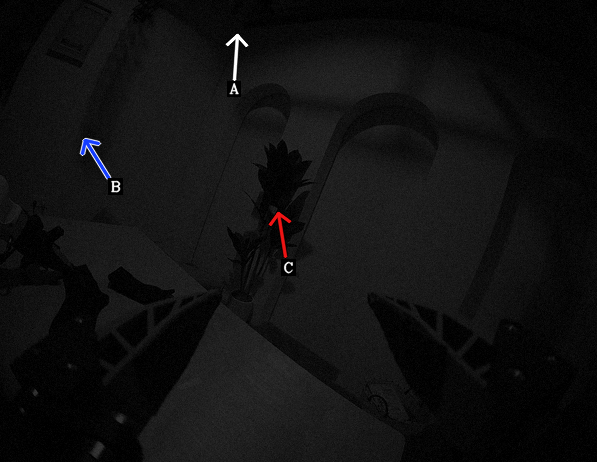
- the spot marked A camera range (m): 2.45
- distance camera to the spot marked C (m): 1.85
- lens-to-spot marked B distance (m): 1.69
